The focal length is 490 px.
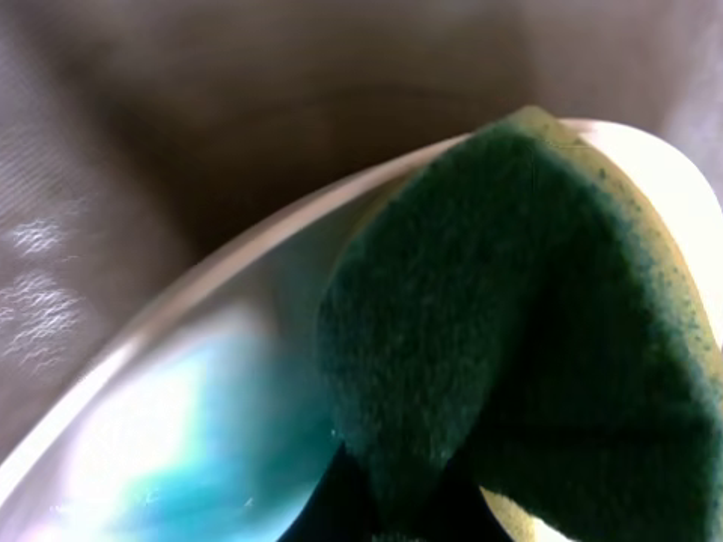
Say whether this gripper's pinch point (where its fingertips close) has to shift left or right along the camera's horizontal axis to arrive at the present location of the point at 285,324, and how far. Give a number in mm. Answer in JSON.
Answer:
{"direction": "left", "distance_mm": 19}

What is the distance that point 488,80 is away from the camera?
0.269 feet

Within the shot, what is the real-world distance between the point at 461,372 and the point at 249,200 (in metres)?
0.039

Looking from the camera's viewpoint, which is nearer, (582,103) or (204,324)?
(204,324)

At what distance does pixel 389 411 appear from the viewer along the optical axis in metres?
0.070

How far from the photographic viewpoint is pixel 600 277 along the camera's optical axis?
72 mm

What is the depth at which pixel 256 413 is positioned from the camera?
3.32 inches

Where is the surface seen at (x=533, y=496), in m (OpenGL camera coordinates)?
(0.028, -0.036, -0.076)

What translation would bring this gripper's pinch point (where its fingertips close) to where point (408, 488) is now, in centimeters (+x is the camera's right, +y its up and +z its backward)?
(0.0, 0.4, 2.7)

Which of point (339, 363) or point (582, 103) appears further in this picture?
point (582, 103)

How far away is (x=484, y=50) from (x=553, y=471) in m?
0.069

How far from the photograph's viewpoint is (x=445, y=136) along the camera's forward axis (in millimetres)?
82

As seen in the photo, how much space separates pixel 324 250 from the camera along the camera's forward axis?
7.8 centimetres

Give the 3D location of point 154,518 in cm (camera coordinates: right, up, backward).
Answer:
(-3.4, -4.1, -8.3)

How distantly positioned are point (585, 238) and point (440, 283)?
0.077 ft

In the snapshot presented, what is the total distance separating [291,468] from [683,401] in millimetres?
68

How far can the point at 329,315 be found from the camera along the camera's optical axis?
77mm

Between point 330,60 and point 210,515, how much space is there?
7.8 cm

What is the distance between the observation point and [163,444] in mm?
78

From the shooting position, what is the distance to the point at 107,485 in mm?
76

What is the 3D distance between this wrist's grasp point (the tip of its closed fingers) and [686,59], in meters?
0.108

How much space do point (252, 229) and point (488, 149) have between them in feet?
0.121

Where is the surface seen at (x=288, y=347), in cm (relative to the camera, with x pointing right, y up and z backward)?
(-1.2, -1.3, -8.3)
